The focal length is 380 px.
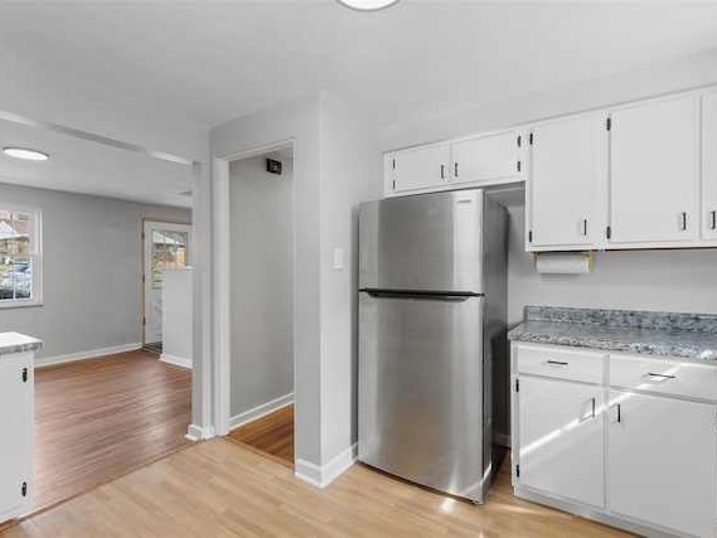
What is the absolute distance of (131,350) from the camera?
226 inches

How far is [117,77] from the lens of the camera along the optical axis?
6.78ft

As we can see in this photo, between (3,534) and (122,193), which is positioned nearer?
(3,534)

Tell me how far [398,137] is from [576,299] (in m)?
1.60

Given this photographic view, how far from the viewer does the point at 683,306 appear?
2153mm

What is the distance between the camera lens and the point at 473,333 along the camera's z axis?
2044 mm

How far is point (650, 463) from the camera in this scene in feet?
5.80

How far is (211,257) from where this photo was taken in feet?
9.22

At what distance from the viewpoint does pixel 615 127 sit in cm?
206

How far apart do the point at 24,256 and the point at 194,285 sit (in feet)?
11.8

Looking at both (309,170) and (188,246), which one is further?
(188,246)

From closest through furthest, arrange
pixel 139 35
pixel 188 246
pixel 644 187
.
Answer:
pixel 139 35, pixel 644 187, pixel 188 246

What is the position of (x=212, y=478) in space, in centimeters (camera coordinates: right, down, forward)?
(-89, 127, 227)

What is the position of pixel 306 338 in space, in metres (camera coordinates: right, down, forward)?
(-0.32, 0.42, 2.32)

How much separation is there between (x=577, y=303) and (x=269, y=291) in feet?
7.83

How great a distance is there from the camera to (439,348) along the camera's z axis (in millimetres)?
2139

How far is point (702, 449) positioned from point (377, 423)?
154 cm

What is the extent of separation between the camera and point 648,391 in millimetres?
1776

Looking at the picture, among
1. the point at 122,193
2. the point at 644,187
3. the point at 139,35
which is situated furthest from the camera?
the point at 122,193

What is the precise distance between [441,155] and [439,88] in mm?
435

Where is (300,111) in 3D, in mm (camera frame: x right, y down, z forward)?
(-360, -973, 2330)

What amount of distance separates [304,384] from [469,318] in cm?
107

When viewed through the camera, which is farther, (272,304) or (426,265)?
(272,304)
